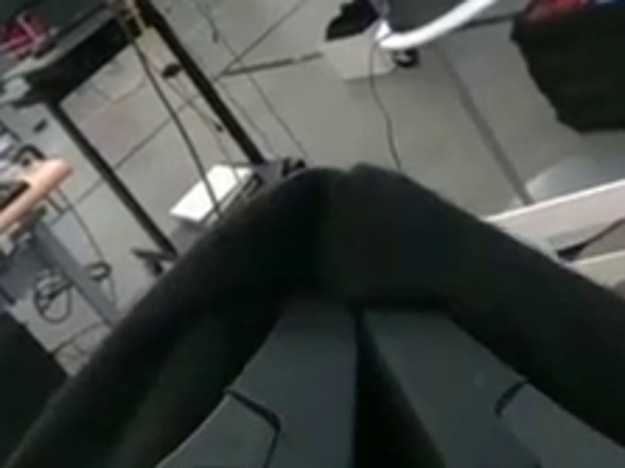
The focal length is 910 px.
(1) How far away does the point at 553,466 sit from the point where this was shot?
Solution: about 0.06 metres
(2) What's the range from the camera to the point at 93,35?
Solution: about 3.23 metres
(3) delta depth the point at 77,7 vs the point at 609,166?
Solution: about 0.67 metres
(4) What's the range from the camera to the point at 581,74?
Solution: about 2.43 metres
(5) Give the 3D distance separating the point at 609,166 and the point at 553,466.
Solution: about 2.54 metres
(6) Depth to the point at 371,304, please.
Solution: about 0.09 metres
